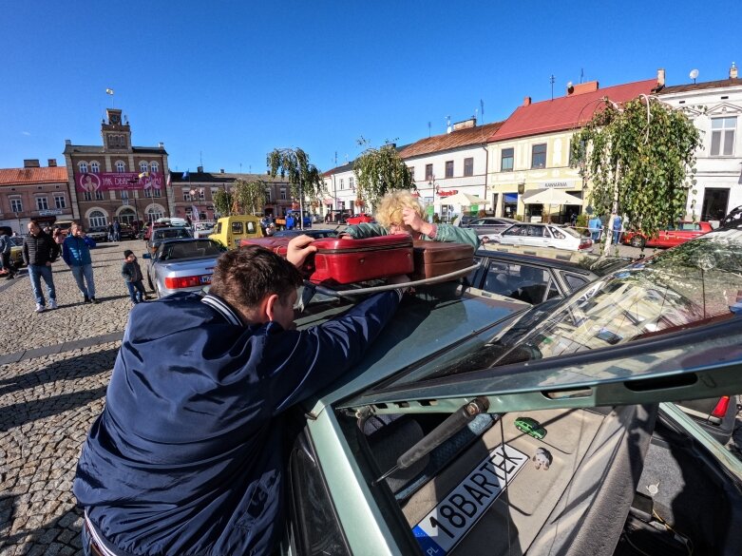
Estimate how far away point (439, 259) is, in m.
1.992
